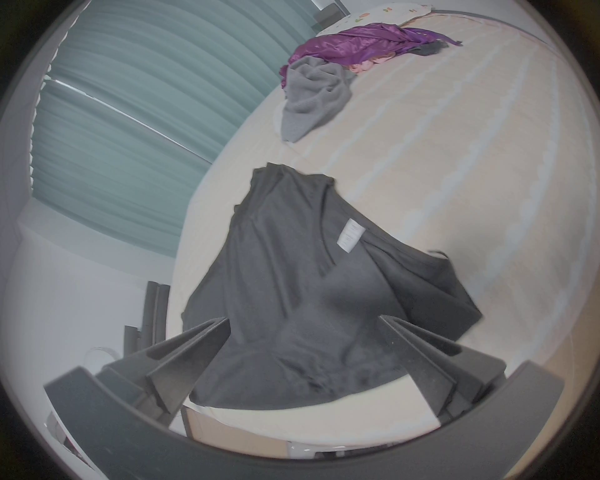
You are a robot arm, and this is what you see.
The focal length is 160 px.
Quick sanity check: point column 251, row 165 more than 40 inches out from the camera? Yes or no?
no

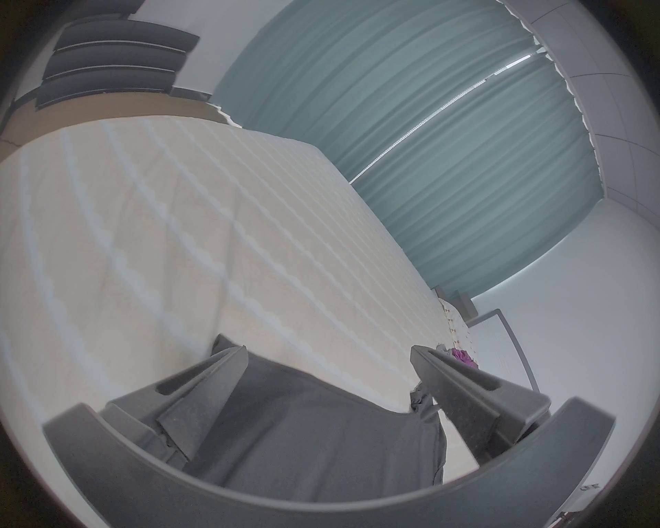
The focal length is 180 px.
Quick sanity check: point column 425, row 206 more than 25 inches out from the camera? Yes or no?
yes

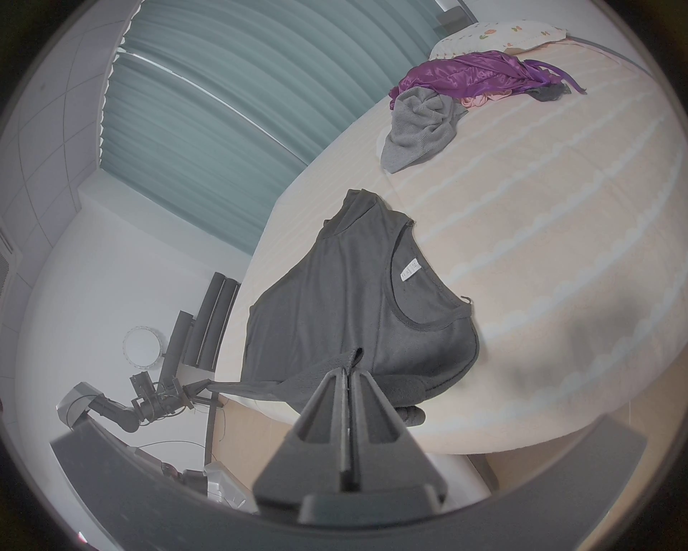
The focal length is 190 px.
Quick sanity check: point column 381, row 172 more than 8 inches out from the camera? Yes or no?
yes

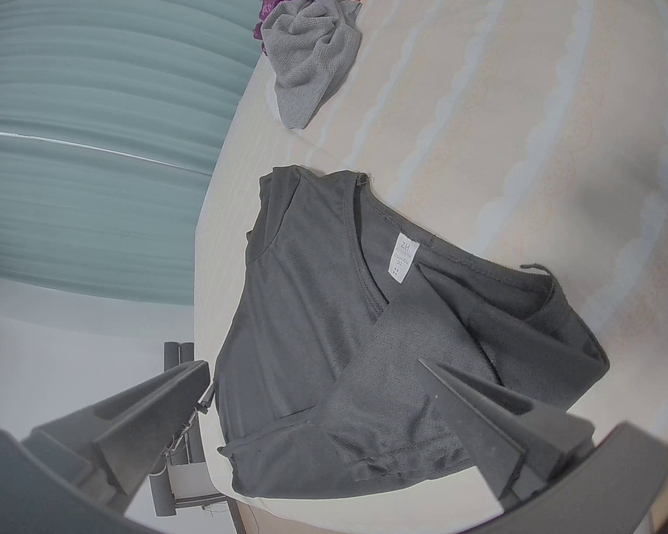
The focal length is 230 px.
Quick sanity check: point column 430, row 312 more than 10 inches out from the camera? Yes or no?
no

